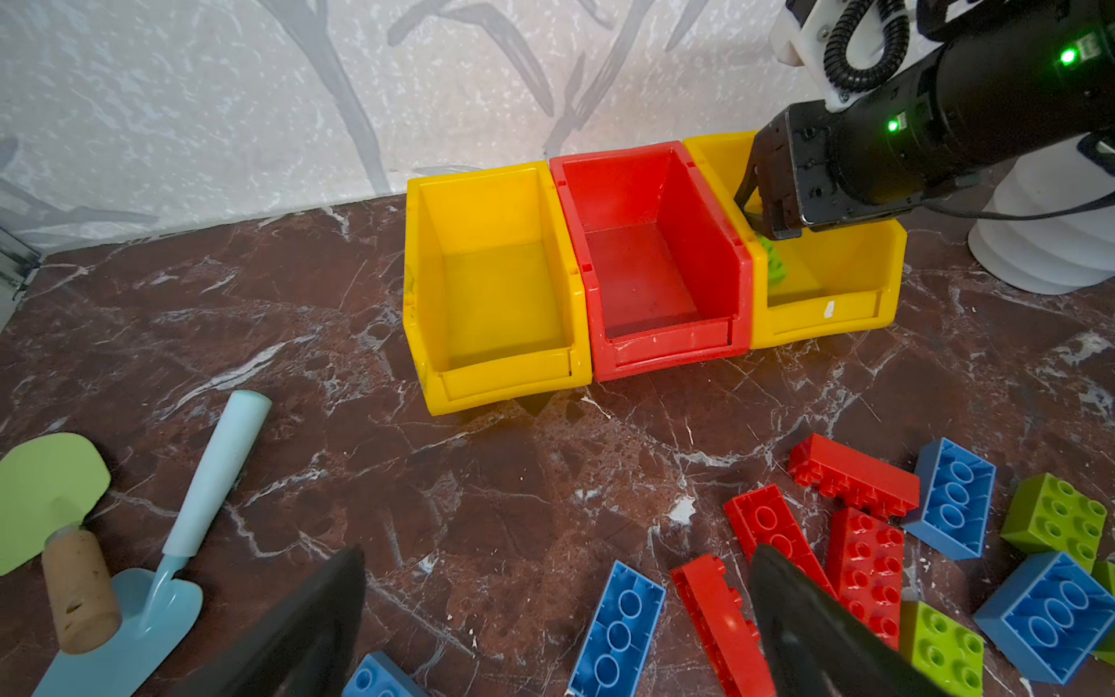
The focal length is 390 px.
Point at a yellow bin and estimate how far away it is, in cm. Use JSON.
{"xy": [493, 291], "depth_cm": 36.2}
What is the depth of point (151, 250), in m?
0.401
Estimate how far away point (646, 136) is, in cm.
48.5
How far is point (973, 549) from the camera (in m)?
0.235
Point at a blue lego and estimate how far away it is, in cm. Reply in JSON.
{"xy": [629, 608], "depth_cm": 22.5}
